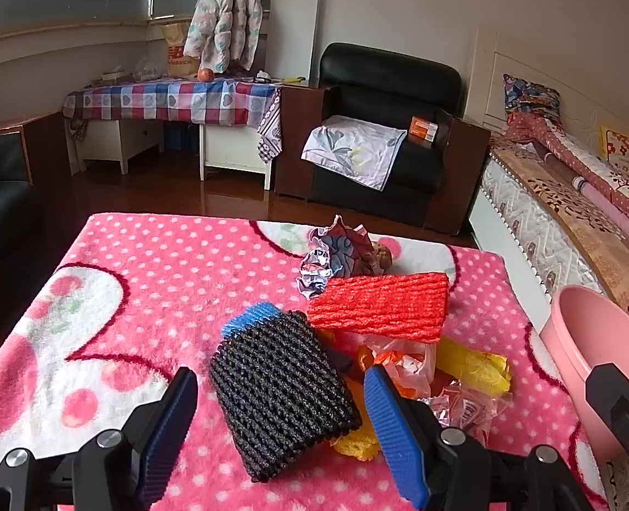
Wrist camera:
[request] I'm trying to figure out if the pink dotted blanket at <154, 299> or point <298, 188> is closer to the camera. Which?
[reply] pink dotted blanket at <154, 299>
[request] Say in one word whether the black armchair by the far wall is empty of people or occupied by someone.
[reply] Empty
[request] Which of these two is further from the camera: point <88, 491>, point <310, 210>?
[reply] point <310, 210>
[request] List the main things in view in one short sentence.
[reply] There is a pink dotted blanket with black and red knitted-looking items and crumpled wrappers on it, plus a pink bucket, a bed, a black armchair, a table with a checked cloth and black and blue gripper fingers.
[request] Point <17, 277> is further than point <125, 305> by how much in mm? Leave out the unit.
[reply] 482
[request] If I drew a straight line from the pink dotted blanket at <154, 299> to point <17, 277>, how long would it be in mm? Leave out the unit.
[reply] 893
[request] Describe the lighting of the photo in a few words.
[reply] Soft indoor daylight, dimmer at left
